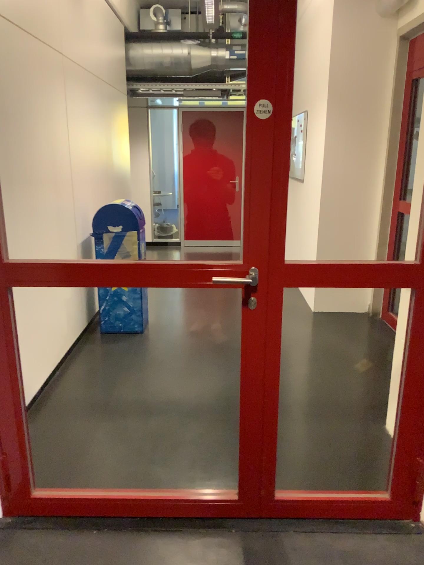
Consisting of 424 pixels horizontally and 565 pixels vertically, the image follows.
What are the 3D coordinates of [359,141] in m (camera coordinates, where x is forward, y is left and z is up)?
(4.12, -1.30, 1.23)

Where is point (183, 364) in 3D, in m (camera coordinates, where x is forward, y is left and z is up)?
(3.43, 0.22, -0.61)

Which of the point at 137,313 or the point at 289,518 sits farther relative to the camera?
the point at 137,313

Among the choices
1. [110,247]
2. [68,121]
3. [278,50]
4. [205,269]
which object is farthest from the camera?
[110,247]

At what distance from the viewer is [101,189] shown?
4488mm

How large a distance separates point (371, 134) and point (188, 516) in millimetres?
3465

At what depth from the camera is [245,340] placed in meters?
1.76

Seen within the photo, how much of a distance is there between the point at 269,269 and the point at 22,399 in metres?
1.11

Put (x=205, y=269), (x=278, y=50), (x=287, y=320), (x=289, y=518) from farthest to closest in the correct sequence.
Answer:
(x=287, y=320)
(x=289, y=518)
(x=205, y=269)
(x=278, y=50)

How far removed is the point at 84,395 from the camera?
295 centimetres

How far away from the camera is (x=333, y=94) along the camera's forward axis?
4.03 meters

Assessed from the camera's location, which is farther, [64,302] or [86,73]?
[86,73]

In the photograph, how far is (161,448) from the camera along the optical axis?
2.43 m

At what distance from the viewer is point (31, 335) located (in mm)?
2852

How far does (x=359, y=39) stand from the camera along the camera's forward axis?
3.92 m

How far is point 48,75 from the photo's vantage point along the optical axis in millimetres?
3023

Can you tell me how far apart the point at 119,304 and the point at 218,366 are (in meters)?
1.09

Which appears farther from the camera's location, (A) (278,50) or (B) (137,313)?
(B) (137,313)

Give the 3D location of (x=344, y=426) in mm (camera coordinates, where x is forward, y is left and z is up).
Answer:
(2621, -738, -815)

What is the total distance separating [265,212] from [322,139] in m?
2.81

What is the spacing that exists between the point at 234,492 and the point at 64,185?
2.36 m

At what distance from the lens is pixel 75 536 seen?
186 centimetres

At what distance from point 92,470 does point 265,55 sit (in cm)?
194
